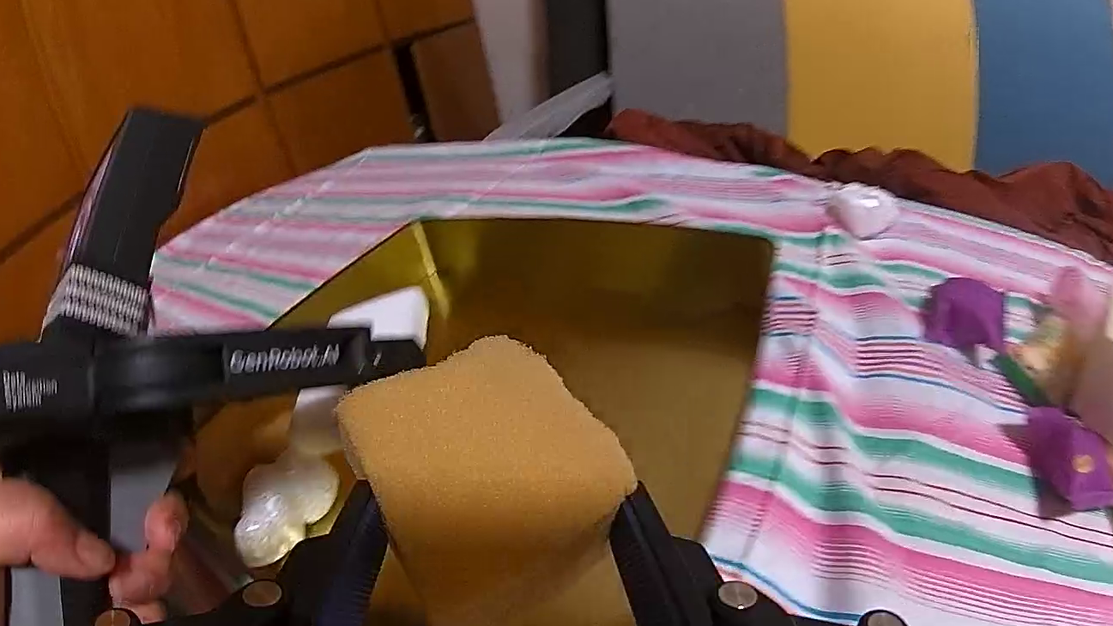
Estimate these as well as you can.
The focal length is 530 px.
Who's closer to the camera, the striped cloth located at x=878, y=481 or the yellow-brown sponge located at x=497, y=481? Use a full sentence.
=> Looking at the striped cloth located at x=878, y=481 and the yellow-brown sponge located at x=497, y=481, the camera sits closer to the yellow-brown sponge.
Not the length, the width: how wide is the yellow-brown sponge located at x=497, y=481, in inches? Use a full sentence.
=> To grasp the yellow-brown sponge located at x=497, y=481, the gripper must open about 2.1 inches.
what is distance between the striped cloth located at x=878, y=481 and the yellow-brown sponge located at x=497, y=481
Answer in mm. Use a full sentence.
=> As the crow flies, the striped cloth located at x=878, y=481 to the yellow-brown sponge located at x=497, y=481 is 192 millimeters.
